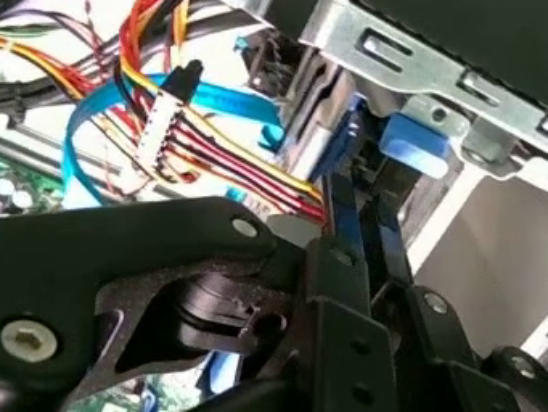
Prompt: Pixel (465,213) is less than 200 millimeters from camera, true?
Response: No.

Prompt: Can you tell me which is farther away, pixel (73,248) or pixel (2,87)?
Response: Pixel (2,87), it's more distant.

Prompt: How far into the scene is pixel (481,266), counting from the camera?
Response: Depth: 259 millimeters.

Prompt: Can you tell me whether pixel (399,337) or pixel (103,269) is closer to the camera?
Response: Pixel (103,269) is closest.

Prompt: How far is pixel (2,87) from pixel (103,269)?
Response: Approximately 192 millimeters.

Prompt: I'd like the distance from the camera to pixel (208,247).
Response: Roughly 102 millimeters from the viewpoint.

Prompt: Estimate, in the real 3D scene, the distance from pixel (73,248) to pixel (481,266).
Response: approx 206 millimeters

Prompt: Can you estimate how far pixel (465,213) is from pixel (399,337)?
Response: Around 192 millimeters.

